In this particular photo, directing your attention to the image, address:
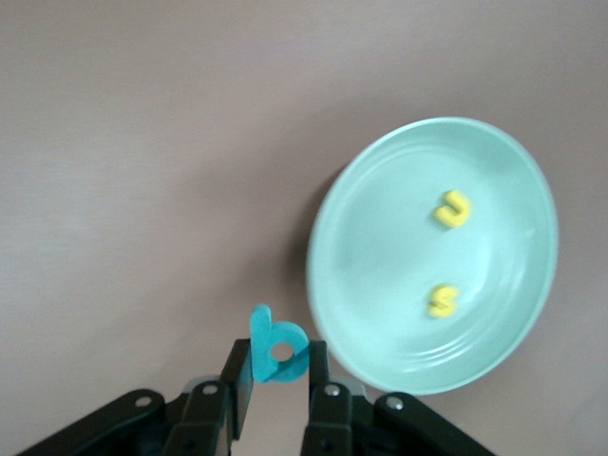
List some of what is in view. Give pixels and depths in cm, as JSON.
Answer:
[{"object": "green plate", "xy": [380, 275], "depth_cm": 27.0}]

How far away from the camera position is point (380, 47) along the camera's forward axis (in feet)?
0.831

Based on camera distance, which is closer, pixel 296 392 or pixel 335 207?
pixel 335 207

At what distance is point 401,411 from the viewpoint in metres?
0.105

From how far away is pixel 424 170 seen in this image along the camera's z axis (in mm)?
267

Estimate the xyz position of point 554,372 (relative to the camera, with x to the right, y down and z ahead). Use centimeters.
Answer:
(22.9, 13.3, 33.6)

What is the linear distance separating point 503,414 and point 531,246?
0.158m

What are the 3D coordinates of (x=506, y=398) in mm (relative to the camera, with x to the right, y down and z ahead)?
(179, 151, 325)

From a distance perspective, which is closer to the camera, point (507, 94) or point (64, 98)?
point (64, 98)

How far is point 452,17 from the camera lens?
26.5 centimetres

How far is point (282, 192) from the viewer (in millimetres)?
248

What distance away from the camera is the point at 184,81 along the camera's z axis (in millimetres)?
224

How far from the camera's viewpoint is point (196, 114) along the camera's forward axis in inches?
9.00

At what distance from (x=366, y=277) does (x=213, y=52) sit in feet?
0.593

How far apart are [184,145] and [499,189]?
0.231 meters

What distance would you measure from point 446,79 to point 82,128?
0.247 m

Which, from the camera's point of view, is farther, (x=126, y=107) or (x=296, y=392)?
(x=296, y=392)

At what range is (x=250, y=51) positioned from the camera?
23.2cm
